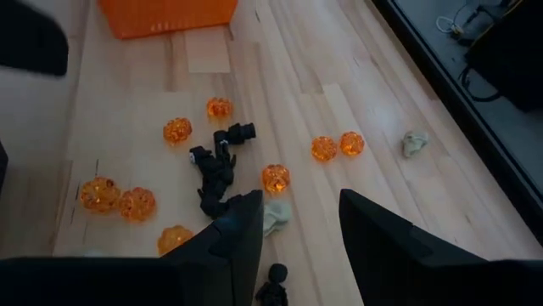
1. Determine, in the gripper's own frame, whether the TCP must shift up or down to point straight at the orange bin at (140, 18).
up
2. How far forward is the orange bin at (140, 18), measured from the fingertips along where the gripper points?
~19.5 centimeters
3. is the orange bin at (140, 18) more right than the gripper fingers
no
